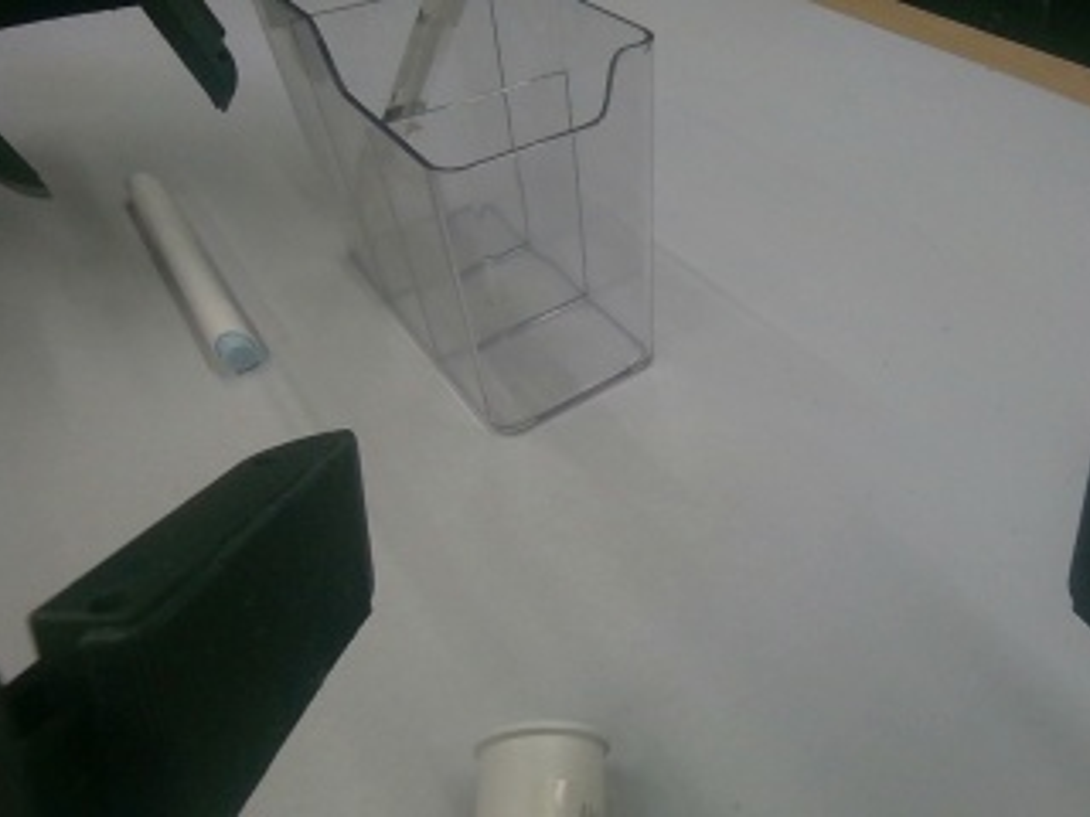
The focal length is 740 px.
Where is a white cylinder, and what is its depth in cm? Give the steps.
Pixel: (543, 757)
Endpoints: (481, 769), (601, 769)
Size in the image = 601 - 481 = 120 px
Real size ~ 2.2 cm
Depth = focal length * real size / size in the image = 740 * 2.2 / 120 = 13.6 cm
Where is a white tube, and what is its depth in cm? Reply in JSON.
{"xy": [226, 331], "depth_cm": 24.0}
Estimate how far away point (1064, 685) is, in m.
0.168
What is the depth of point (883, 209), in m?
0.309
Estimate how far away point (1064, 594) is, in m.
0.185
